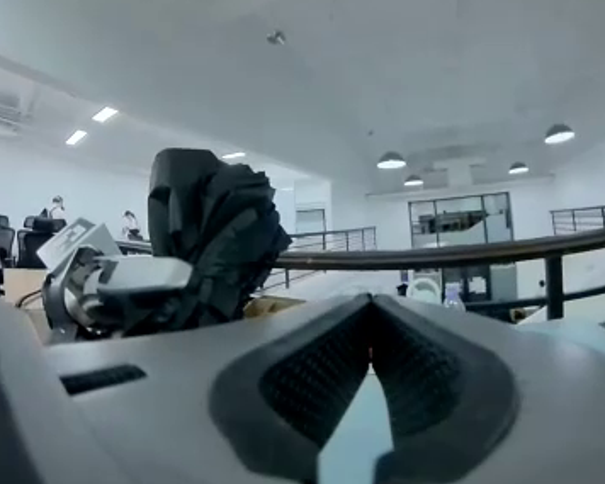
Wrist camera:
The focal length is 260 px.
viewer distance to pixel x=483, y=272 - 258.5in.
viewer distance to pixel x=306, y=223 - 224.5in.
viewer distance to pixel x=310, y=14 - 88.1in.
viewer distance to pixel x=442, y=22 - 79.8in.
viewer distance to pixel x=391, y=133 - 198.6in.
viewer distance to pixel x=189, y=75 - 96.0in.
